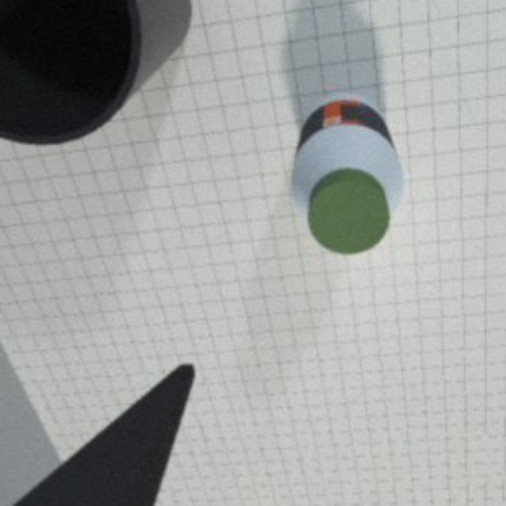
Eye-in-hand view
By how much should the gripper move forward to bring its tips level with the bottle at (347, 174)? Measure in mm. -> About 72 mm.
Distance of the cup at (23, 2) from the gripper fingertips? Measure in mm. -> About 205 mm.
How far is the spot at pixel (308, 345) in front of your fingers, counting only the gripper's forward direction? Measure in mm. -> About 168 mm.
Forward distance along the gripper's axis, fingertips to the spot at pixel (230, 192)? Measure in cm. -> About 16.8 cm.
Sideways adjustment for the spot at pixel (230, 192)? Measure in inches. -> 2.7 in to the left.
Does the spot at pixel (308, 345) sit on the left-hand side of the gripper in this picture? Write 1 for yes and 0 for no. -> 1
